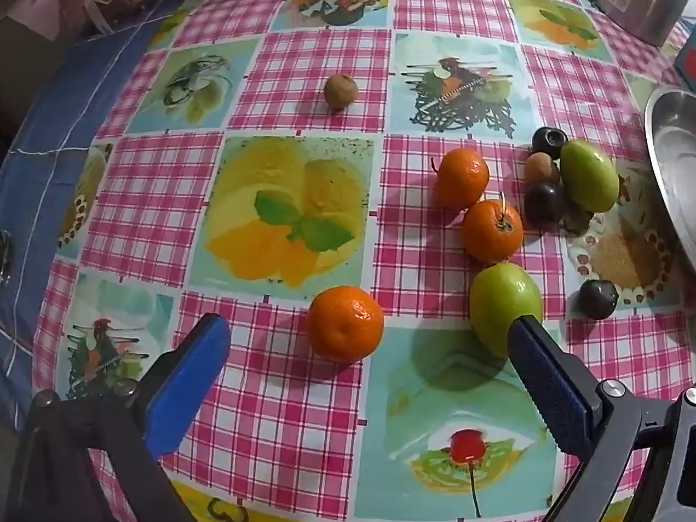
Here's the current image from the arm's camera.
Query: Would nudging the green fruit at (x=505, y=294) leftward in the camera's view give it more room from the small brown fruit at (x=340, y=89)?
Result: no
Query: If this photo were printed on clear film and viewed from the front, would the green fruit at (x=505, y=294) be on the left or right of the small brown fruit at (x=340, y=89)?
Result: right
